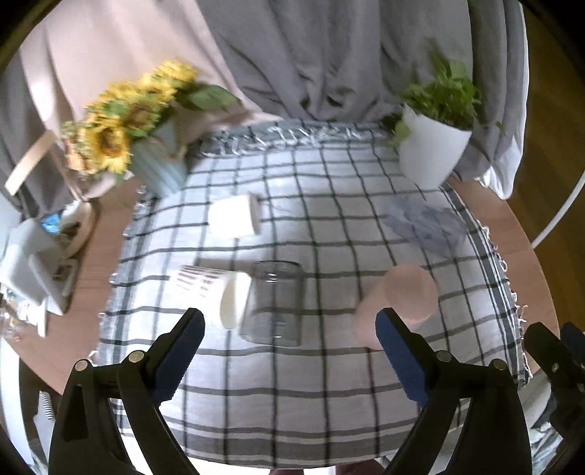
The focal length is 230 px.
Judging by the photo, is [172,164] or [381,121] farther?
[381,121]

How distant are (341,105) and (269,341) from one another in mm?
493

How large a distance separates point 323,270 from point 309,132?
0.341m

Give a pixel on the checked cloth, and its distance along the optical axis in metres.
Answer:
(329,227), 0.355 metres

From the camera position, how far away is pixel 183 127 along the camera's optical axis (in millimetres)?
422

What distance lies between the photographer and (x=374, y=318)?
0.197 metres

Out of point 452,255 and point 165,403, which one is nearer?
point 165,403

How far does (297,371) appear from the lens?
0.791 feet

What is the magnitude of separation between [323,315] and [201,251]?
21.4cm

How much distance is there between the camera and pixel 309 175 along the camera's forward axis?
0.426m

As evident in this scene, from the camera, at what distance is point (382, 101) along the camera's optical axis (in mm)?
442

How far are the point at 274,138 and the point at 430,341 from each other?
50.5 centimetres

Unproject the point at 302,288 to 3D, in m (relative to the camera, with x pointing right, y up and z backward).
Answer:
(0.018, -0.055, -0.302)

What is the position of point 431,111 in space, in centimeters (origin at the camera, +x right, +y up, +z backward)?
(24.0, 23.1, -27.0)

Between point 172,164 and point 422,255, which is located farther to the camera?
point 172,164

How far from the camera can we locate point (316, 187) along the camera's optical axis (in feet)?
1.336

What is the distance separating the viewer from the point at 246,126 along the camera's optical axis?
0.479 m

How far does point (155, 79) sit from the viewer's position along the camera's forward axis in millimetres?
255

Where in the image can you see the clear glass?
[274,303]
